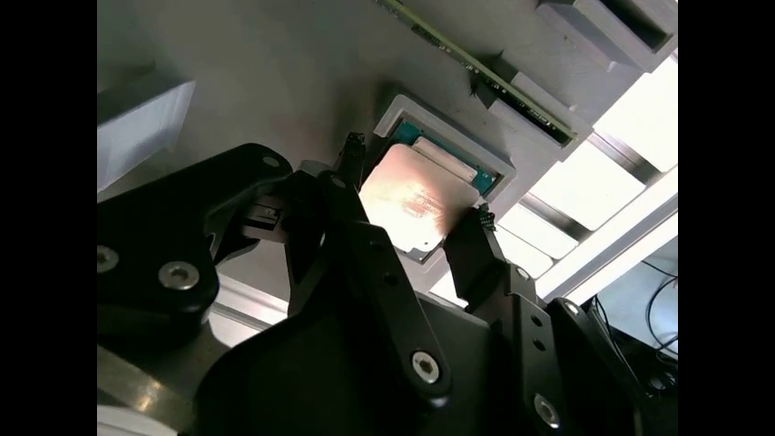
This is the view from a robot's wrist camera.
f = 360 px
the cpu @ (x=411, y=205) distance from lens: 14.9 centimetres
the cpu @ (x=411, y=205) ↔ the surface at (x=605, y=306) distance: 133.6 centimetres
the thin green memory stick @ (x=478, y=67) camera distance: 11.1 centimetres
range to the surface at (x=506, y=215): 17.7 centimetres
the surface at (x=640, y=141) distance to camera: 15.4 centimetres
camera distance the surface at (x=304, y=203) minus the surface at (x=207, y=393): 5.3 centimetres
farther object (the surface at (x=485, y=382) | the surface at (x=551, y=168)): the surface at (x=551, y=168)
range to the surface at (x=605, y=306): 121.7 centimetres
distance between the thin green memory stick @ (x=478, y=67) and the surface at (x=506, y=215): 8.6 centimetres
